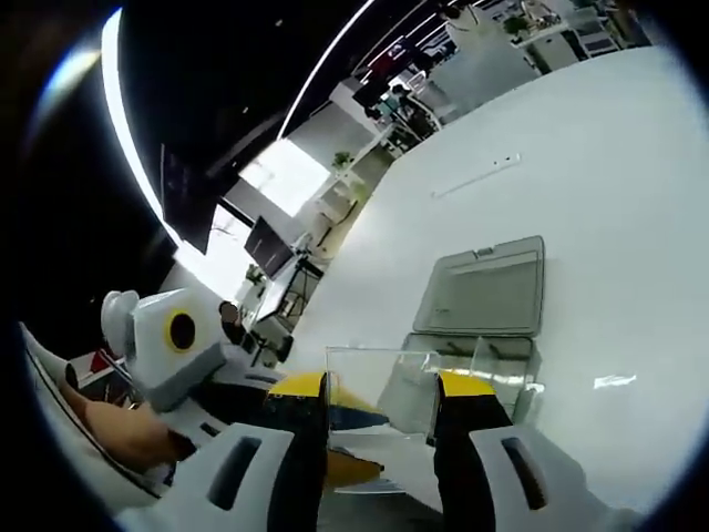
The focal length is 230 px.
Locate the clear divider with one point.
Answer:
(382, 389)

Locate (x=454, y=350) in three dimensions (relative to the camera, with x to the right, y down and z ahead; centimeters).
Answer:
(10.0, 10.0, 26.0)

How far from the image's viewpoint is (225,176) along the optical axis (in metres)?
3.70

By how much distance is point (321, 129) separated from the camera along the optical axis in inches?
194.85

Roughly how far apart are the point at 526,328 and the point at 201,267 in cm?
465.3

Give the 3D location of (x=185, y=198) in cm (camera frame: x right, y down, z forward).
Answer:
(-76.8, -28.7, 69.4)

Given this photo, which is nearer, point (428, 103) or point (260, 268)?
point (260, 268)

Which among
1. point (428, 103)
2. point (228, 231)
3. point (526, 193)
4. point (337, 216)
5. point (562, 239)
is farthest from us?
point (337, 216)

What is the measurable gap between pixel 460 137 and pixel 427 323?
0.73m

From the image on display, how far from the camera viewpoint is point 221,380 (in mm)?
124

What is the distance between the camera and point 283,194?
457.2cm

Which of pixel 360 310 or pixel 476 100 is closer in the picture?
pixel 360 310

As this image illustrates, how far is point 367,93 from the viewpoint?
3074mm

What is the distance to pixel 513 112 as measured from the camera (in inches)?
19.84

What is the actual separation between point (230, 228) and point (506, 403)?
4.57m

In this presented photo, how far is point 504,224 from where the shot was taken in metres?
0.32

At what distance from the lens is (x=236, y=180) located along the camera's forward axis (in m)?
4.09

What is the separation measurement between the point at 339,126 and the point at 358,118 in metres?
0.55
